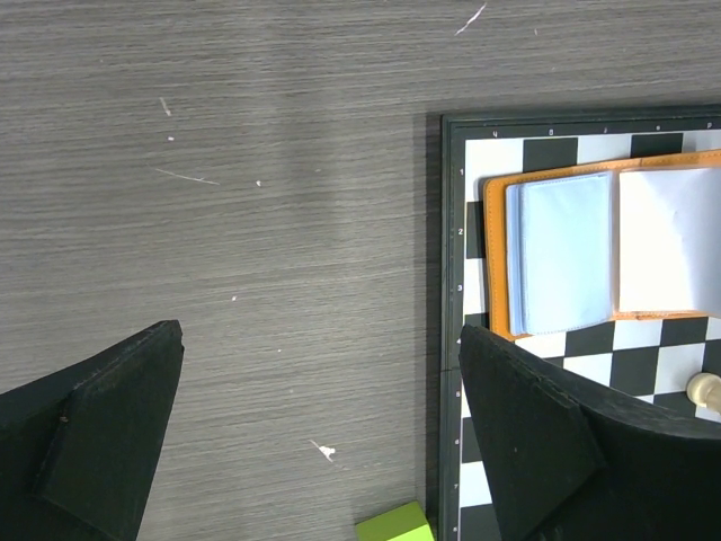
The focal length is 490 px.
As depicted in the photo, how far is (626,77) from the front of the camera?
12.66 inches

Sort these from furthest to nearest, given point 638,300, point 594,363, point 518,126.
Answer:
point 594,363 > point 638,300 > point 518,126

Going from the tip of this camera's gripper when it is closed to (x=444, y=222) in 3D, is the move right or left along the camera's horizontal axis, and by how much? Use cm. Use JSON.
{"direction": "right", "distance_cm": 6.3}

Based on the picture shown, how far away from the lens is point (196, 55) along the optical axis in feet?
0.878

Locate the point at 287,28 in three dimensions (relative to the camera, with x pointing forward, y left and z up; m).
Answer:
(0.274, 0.042, 0.138)

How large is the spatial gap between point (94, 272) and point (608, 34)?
0.350 meters

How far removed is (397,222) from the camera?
12.30 inches

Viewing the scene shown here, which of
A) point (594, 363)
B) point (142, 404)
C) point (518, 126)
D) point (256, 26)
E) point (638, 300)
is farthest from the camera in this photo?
point (594, 363)

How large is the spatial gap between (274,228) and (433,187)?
103 mm

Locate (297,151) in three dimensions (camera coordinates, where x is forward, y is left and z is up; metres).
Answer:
(0.291, 0.038, 0.071)

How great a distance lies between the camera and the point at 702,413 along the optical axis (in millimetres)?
365

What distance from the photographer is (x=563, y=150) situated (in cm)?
30.2

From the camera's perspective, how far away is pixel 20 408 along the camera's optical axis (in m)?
0.076

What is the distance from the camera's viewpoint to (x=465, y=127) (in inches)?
11.30

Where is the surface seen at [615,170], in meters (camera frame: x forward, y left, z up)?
(0.307, -0.155, 0.061)

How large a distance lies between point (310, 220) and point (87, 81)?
14.7cm

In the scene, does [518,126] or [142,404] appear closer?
[142,404]

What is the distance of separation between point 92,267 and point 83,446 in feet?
0.743

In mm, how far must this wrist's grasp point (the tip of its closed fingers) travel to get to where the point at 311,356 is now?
178

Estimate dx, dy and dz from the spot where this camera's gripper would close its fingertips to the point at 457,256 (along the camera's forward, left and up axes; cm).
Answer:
(15.4, -7.2, 2.7)

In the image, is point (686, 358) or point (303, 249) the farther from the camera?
point (686, 358)

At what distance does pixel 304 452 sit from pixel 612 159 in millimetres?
276

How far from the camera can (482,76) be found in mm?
303

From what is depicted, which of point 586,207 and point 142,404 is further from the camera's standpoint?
point 586,207

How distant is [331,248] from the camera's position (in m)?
0.308

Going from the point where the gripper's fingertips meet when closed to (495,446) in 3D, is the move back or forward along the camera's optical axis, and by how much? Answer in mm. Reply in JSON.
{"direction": "back", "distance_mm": 28}

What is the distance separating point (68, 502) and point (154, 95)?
0.796ft
